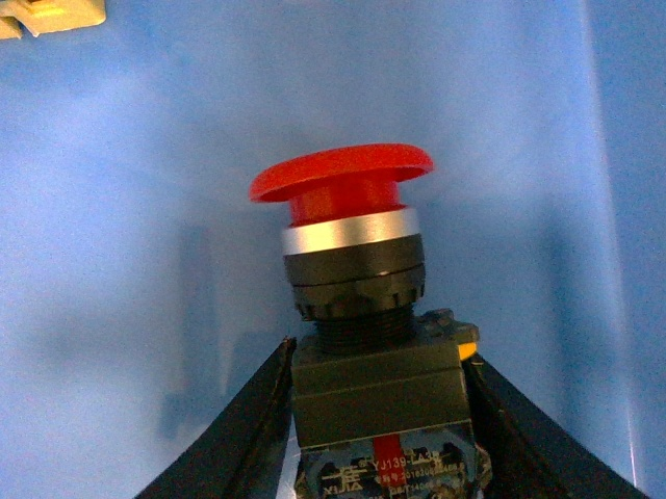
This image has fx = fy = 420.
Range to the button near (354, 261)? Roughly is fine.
~8cm

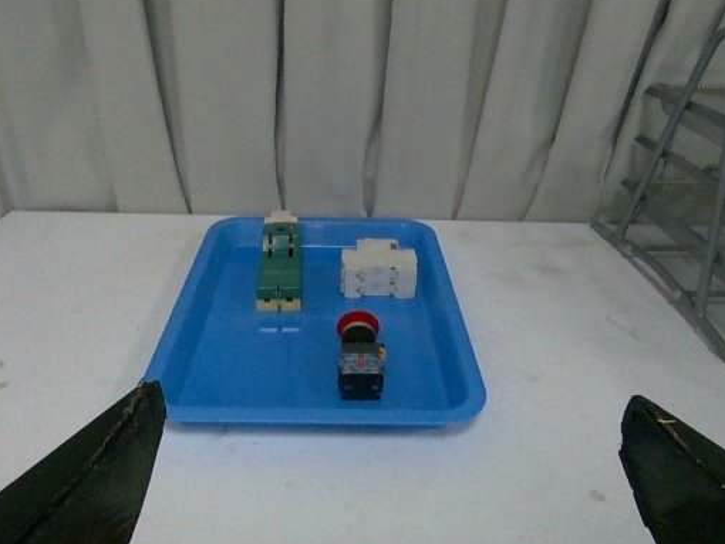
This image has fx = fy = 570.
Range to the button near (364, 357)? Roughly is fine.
~45cm

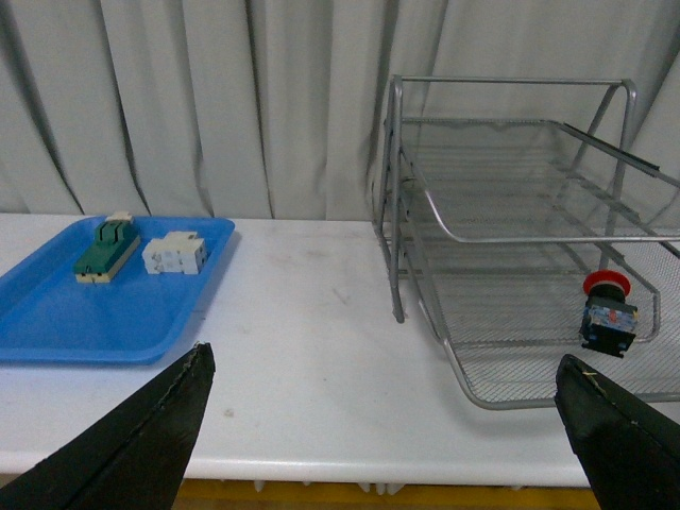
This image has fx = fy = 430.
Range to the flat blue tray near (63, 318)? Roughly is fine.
~51cm

